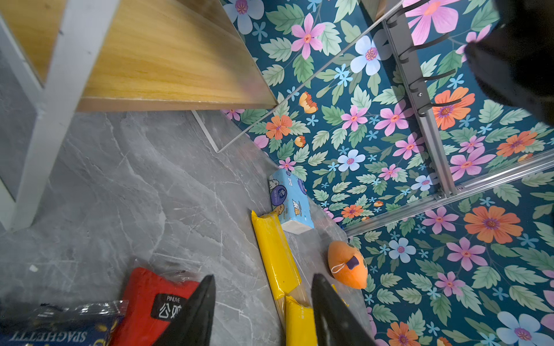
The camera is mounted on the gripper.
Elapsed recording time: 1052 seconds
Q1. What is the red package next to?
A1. The red package is next to a dark pack labelled spaghetti.

Q2. If you measured straight from the yellow packs at <275, 254> to the shelf at <167, 60> with a ruler, what would you get? No need to be exact. Use a full sentence.
A2. distance from the yellow packs at <275, 254> to the shelf at <167, 60> is roughly 33 cm

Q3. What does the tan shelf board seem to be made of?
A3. It seems to be made of wood.

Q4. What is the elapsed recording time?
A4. The elapsed recording time is 1052 seconds.

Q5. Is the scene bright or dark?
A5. Bright

Q6. What is the distance between the camera and the dark blue-and-gold pack at <57, 332>? No need to be exact. Use a full sentence.
A6. The estimated depth of the dark blue-and-gold pack at <57, 332> from the camera is 14 cm.

Q7. Work out how far the shelf at <167, 60> is from the camera's viewpoint. No need to be exact. Use a full sentence.
A7. The shelf at <167, 60> appears at a camera distance of 15 cm.

